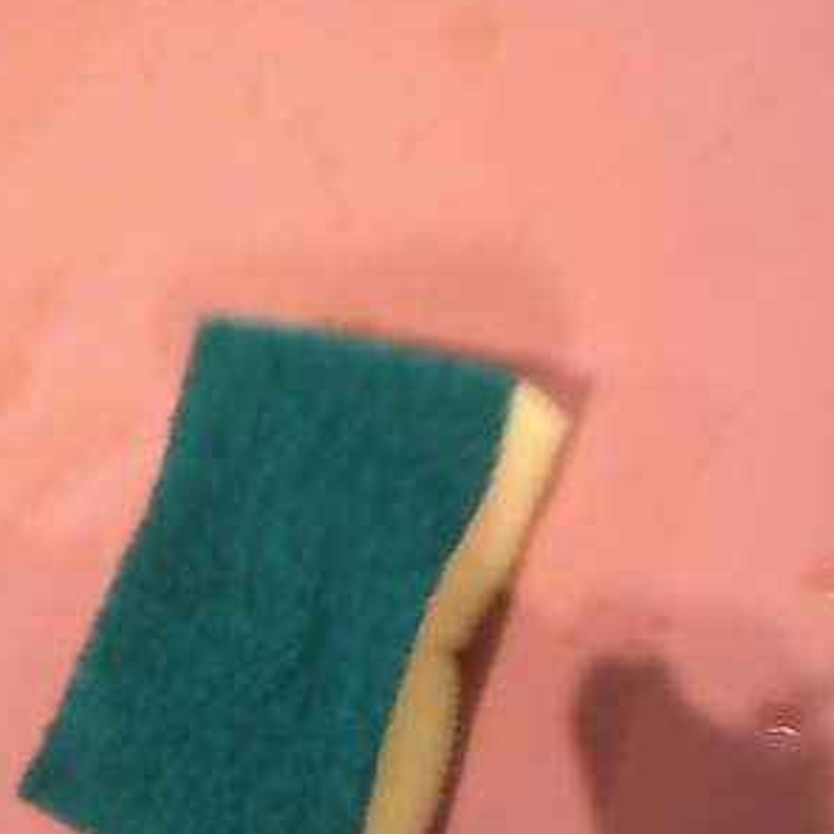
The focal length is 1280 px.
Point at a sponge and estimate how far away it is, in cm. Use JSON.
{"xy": [253, 730], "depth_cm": 21.8}
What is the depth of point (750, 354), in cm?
22.0
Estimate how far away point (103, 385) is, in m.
0.30
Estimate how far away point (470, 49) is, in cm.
27.5
